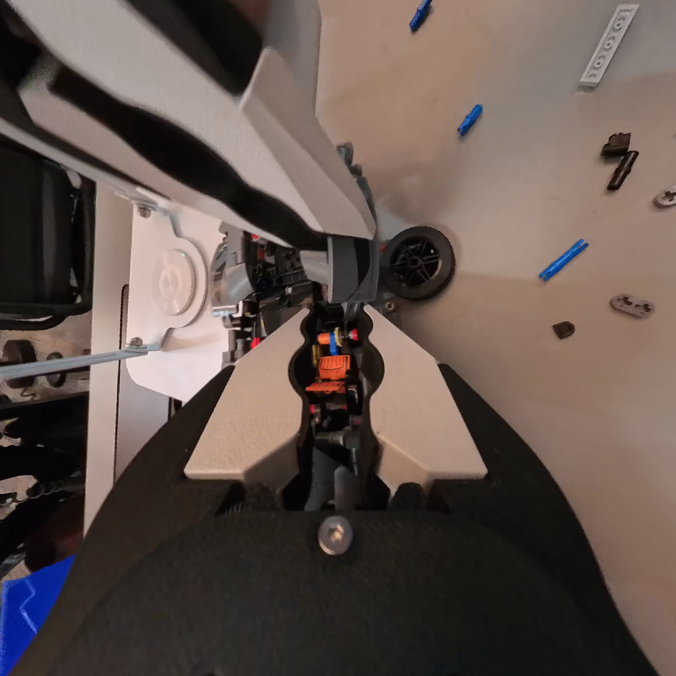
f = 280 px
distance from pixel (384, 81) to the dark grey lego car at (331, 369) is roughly 19.1 cm
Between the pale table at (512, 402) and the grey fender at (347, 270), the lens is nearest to the grey fender.
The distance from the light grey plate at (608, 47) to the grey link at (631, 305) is 12.2 cm.
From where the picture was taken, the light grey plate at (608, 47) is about 13.4 cm away.
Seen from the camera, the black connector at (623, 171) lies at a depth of 13.2 cm.
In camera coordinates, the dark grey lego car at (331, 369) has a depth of 16.7 cm.
